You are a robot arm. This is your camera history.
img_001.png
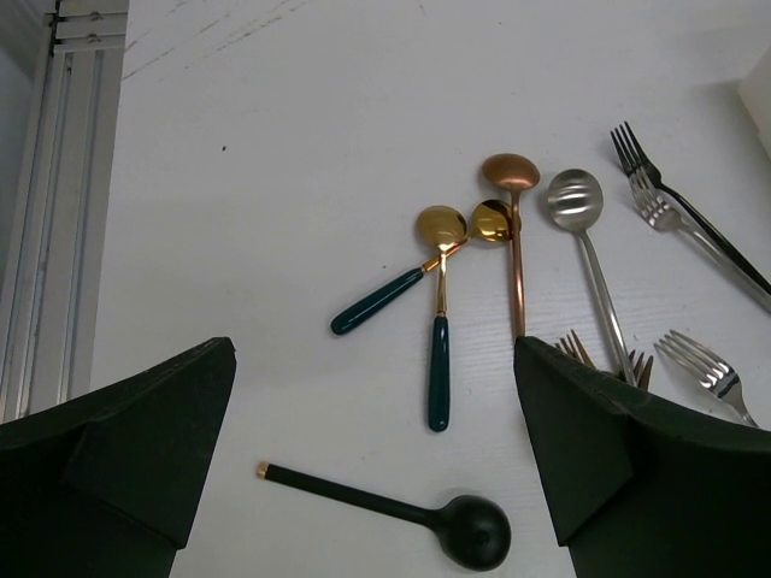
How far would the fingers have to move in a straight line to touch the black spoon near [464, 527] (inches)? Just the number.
8.3
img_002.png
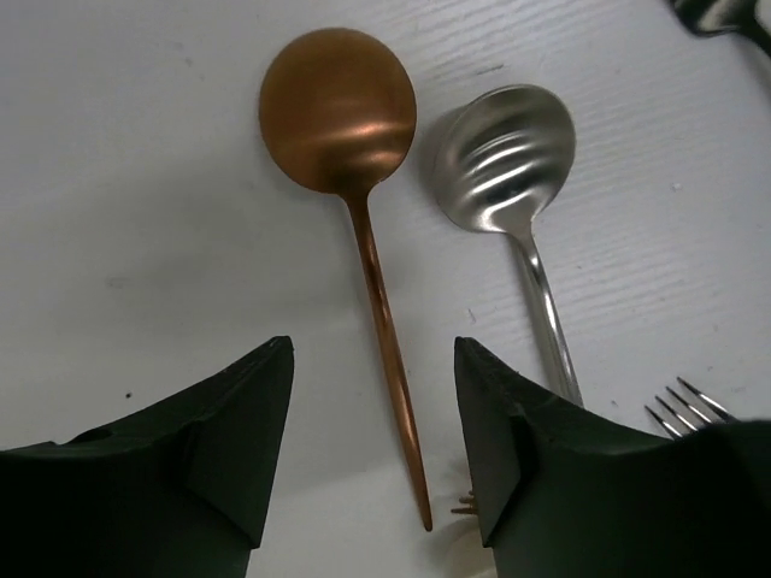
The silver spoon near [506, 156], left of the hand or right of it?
right
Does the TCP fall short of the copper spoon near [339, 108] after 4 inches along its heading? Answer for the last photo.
Nope.
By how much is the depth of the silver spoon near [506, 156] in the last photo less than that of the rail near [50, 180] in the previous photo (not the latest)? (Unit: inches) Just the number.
10.9
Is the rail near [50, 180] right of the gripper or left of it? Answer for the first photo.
left
